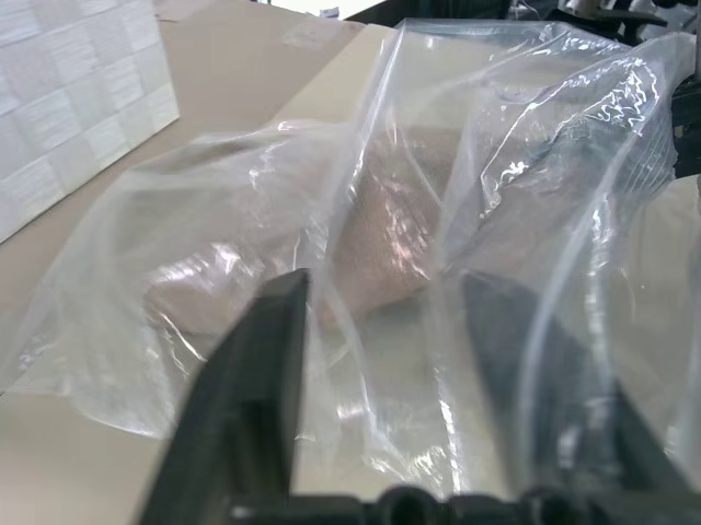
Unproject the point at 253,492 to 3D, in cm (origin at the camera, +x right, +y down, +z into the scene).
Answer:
(-1.6, 3.7, 7.0)

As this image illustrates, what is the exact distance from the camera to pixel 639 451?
0.219ft

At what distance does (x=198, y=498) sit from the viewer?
0.057 m

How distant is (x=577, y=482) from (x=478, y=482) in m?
0.061

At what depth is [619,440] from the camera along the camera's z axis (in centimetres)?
6.9

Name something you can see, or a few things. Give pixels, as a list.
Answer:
- clear plastic bag (218, 253)

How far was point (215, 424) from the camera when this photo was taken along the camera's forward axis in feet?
0.225

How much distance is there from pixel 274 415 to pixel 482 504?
3.6cm

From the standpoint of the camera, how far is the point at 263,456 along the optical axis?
7.4 centimetres

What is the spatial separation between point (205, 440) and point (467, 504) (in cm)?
3.9

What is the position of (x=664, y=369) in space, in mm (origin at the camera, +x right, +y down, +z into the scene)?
(112, 37, 152)

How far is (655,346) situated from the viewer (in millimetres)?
153

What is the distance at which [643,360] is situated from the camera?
0.151 metres

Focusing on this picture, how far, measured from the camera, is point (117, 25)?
8.20 inches
